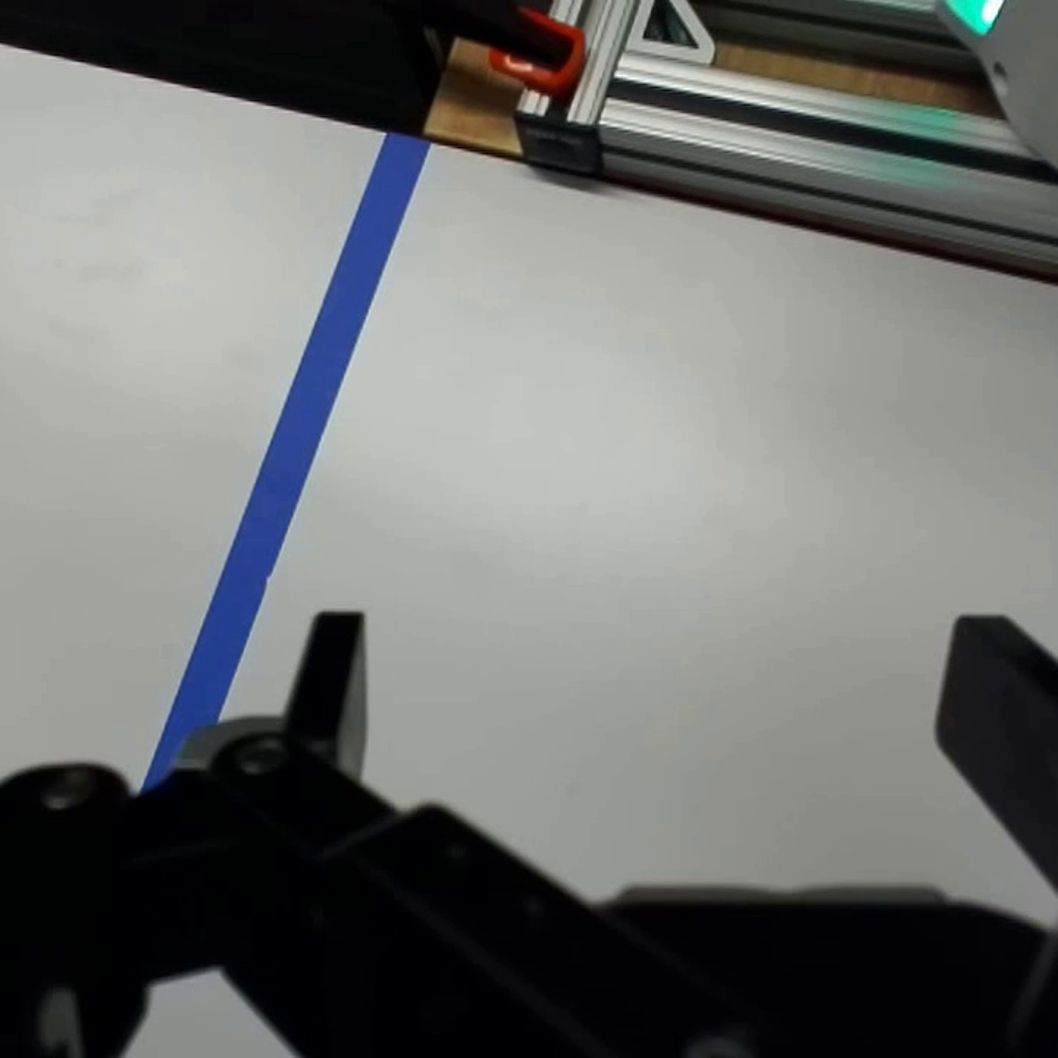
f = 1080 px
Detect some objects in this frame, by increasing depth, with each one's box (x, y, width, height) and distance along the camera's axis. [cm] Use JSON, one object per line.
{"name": "red plastic clamp", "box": [489, 9, 97, 89], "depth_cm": 47.7}
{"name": "blue tape strip", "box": [144, 134, 284, 654], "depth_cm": 50.3}

